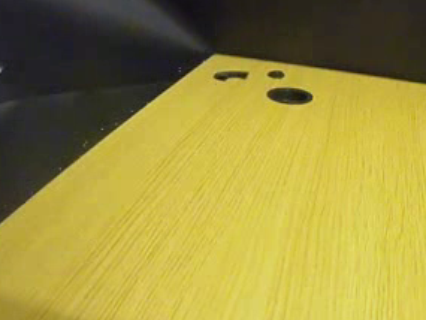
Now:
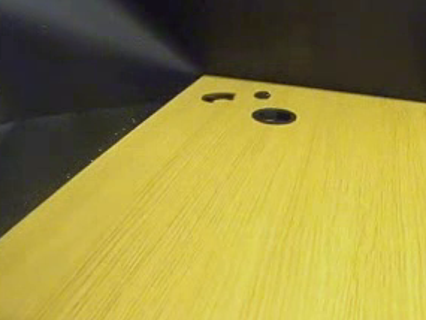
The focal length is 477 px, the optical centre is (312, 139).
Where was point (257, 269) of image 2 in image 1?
[284, 253]
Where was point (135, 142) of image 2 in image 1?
[147, 120]
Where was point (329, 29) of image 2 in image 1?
[348, 8]
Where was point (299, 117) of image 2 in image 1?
[315, 97]
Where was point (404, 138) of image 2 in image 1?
[423, 121]
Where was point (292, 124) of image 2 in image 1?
[308, 105]
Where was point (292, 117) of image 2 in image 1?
[308, 97]
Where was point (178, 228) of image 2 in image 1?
[197, 208]
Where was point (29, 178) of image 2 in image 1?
[33, 159]
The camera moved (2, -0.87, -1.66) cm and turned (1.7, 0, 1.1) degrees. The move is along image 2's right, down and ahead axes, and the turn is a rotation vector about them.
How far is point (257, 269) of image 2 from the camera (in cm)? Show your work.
In image 1: (284, 253)
Lens distortion: too large to triangulate
Depth: about 30.5 cm
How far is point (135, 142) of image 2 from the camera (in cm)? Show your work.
In image 1: (147, 120)
Lens distortion: too large to triangulate
Depth: about 48.1 cm
